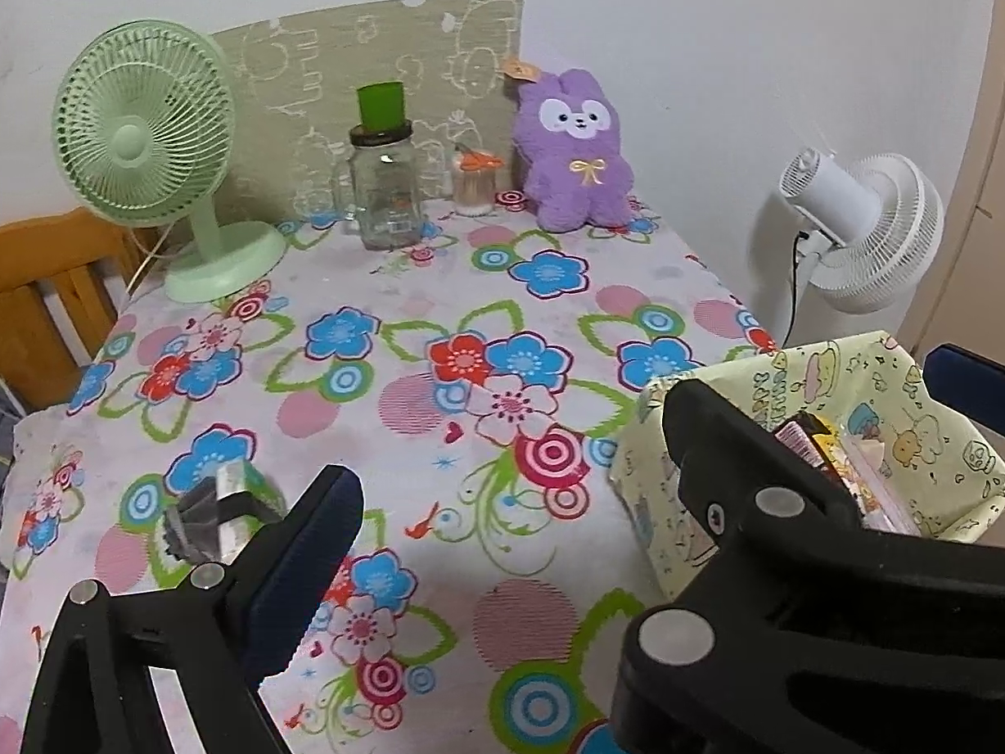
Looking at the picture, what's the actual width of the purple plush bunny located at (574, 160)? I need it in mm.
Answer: 127 mm
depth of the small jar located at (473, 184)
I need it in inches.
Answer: 23.8 in
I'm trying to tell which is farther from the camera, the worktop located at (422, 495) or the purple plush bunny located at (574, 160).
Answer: the purple plush bunny
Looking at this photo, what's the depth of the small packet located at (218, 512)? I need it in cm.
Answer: 22.5 cm
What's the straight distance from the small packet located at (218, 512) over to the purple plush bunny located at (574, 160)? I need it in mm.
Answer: 506 mm
